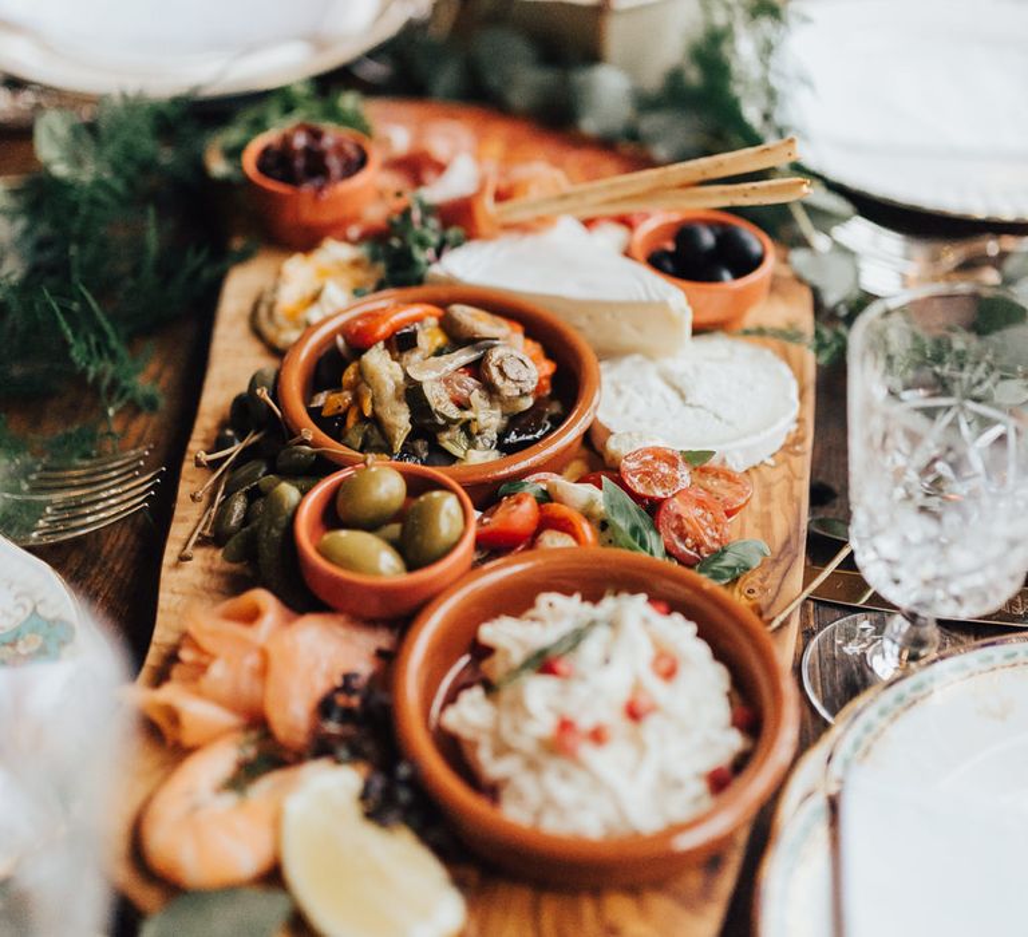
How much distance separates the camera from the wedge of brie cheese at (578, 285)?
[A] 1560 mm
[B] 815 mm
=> [B] 815 mm
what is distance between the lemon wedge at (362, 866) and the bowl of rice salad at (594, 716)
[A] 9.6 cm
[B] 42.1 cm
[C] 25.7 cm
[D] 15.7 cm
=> [A] 9.6 cm
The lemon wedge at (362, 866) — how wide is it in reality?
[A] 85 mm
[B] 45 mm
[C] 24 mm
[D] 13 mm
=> [B] 45 mm
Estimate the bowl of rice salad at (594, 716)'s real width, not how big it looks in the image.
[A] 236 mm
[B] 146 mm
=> [B] 146 mm
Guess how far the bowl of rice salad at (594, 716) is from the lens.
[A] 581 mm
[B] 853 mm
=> [A] 581 mm
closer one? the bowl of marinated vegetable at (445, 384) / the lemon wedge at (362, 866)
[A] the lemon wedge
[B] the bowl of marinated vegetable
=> [A] the lemon wedge
